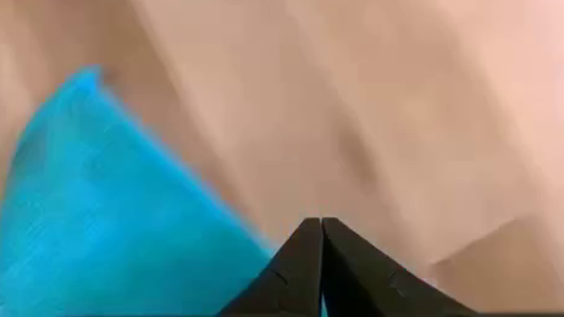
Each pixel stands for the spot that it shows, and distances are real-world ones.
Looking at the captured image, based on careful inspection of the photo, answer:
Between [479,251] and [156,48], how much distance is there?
12.4 centimetres

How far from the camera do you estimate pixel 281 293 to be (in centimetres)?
6.4

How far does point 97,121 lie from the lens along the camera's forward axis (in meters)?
0.126

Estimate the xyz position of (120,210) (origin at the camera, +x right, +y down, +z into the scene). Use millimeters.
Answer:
(-51, 17, 126)

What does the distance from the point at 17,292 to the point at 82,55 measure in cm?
7.8

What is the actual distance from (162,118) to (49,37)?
0.046 metres

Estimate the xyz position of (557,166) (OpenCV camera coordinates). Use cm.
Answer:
(9.1, 0.3, 12.8)

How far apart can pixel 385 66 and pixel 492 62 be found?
0.036 meters

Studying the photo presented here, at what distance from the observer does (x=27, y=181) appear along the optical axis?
0.125 meters

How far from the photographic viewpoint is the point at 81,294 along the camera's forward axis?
4.88 inches

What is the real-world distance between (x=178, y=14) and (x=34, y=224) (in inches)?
3.21

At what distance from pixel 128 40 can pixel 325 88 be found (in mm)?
66

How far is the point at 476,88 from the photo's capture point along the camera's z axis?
12.9 centimetres

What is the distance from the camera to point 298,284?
0.219 feet

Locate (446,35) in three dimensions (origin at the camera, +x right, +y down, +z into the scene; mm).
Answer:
(54, -40, 129)

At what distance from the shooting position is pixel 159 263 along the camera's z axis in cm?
12.5

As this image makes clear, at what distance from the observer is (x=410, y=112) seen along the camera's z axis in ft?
0.422

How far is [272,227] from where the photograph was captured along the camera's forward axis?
12.7 centimetres
